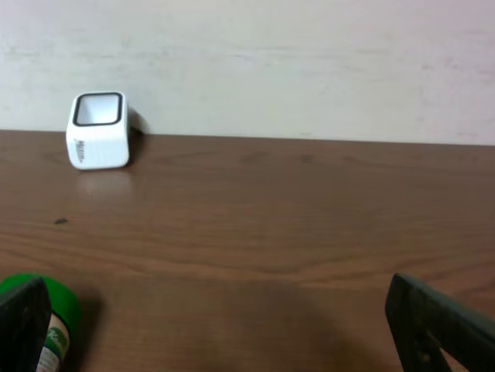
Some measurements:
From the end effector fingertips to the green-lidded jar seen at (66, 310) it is 18.4 centimetres.
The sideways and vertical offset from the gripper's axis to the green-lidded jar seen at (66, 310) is 10.5 centimetres left and 10.8 centimetres down.
